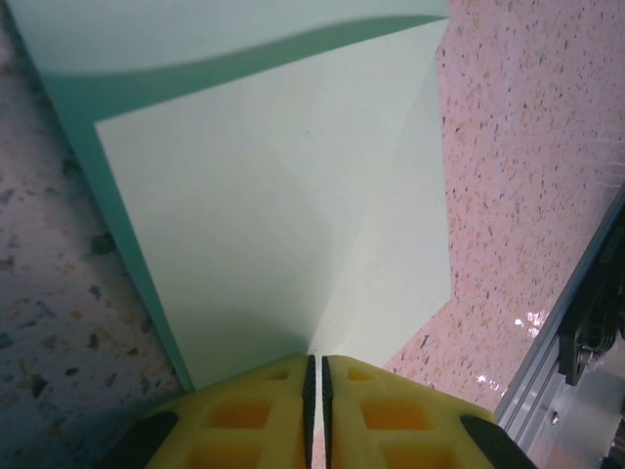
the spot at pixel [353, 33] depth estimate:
8.4 centimetres
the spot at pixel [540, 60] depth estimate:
15.5 centimetres
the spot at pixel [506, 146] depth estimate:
14.9 centimetres
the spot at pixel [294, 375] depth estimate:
7.7 centimetres
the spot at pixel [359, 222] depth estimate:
9.8 centimetres
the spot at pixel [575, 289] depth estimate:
27.2 centimetres
